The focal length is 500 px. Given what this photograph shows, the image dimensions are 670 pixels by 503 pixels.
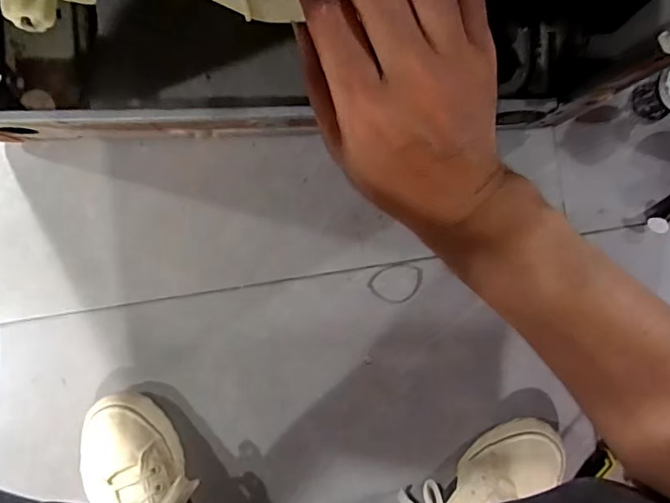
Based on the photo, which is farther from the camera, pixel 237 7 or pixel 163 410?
pixel 163 410

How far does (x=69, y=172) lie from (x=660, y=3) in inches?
22.33

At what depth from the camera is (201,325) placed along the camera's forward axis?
58.0 centimetres

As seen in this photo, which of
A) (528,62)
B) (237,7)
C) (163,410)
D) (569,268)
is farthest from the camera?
(163,410)

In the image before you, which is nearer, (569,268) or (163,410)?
(569,268)

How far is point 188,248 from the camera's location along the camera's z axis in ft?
1.900

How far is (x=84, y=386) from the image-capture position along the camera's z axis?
582 mm

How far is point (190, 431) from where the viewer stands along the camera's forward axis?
58.1 centimetres

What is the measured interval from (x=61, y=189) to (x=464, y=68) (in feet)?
1.686

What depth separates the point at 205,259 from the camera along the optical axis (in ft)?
1.897

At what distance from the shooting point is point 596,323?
0.699ft

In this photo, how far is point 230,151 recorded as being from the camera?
0.563 metres

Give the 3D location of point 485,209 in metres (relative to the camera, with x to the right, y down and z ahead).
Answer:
(0.072, -0.020, 0.237)

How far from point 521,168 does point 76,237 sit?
1.688ft

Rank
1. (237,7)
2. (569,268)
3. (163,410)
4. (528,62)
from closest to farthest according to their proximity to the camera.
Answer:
(569,268) < (237,7) < (528,62) < (163,410)

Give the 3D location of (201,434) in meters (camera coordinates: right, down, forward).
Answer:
(-0.154, 0.211, 0.580)

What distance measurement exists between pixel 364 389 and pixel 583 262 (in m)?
0.392

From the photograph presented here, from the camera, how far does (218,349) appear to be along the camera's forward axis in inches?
22.85

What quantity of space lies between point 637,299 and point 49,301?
587mm

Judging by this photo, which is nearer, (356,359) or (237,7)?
(237,7)

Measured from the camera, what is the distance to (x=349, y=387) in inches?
22.68

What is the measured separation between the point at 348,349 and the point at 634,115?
42.2cm

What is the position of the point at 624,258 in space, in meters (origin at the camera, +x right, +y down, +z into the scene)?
(0.335, 0.008, 0.568)
